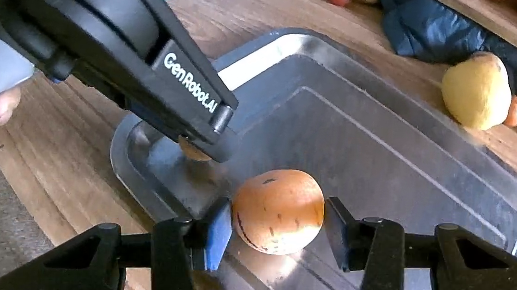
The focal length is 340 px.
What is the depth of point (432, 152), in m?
0.248
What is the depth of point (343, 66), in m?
0.287
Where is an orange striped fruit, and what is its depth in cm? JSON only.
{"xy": [279, 211], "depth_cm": 12.7}
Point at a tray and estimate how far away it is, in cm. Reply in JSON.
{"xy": [413, 128], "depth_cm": 26.1}
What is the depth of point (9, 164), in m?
0.185
